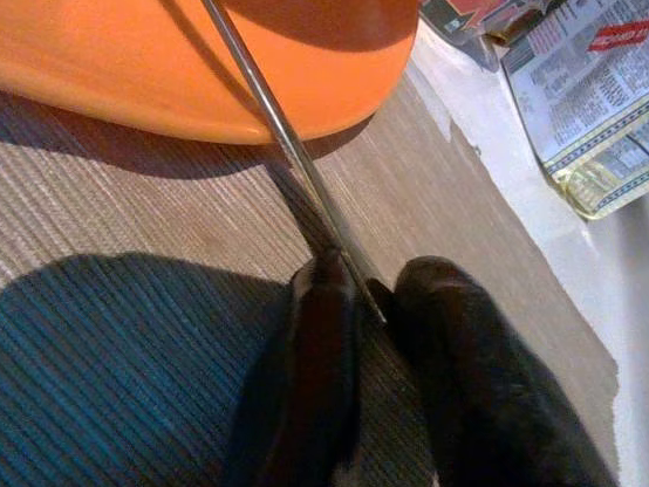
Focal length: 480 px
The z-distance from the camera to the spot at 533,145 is 12.5 inches.
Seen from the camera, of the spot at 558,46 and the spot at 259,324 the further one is the spot at 558,46.
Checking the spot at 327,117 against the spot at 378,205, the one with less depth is the spot at 327,117.
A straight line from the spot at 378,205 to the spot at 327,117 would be 1.3 inches long.
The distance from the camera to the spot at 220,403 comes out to 3.1 inches.
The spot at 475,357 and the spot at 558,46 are 13.4 inches apart.
